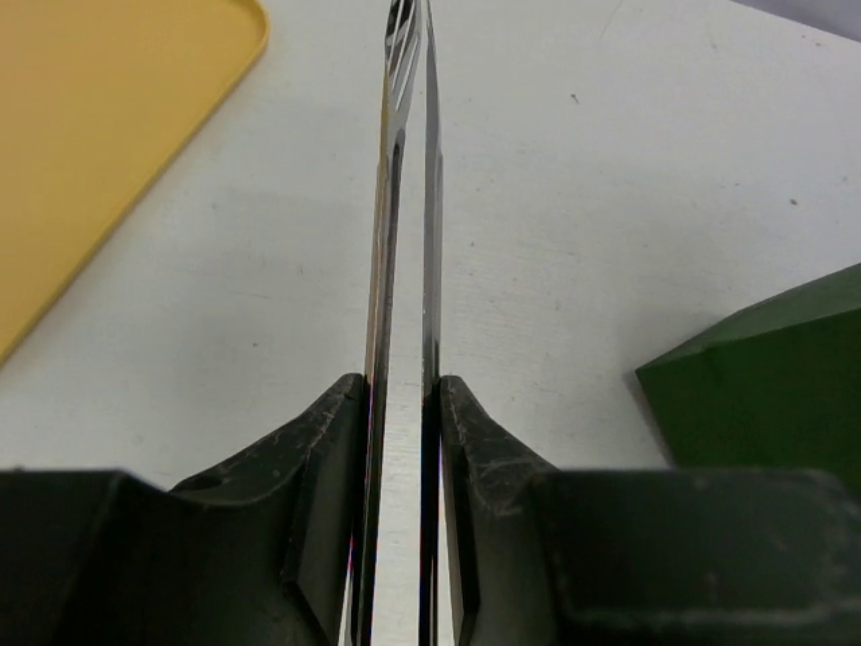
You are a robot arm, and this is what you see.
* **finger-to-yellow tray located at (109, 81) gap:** 303 millimetres
